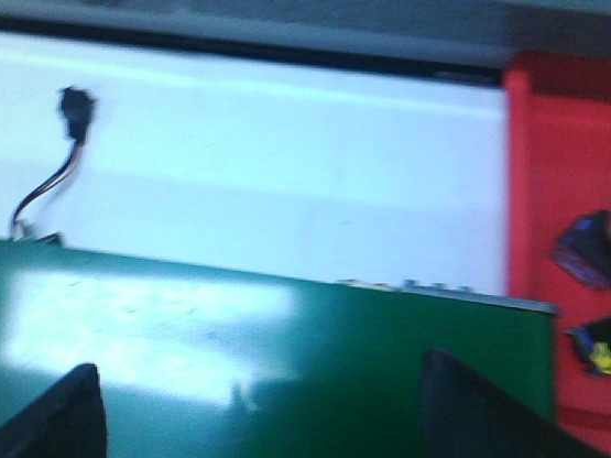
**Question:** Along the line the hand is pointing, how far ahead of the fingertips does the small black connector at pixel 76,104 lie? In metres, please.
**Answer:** 0.296 m forward.

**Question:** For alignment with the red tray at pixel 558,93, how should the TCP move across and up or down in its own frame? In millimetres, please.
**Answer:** Shift 203 mm right and 41 mm up.

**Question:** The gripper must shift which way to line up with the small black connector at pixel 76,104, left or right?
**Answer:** Easy: left.

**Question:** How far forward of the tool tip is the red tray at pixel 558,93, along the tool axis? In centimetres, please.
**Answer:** It's 29.3 cm.

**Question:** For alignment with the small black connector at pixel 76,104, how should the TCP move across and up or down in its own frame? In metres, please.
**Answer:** It's 0.131 m left and 0.034 m up.

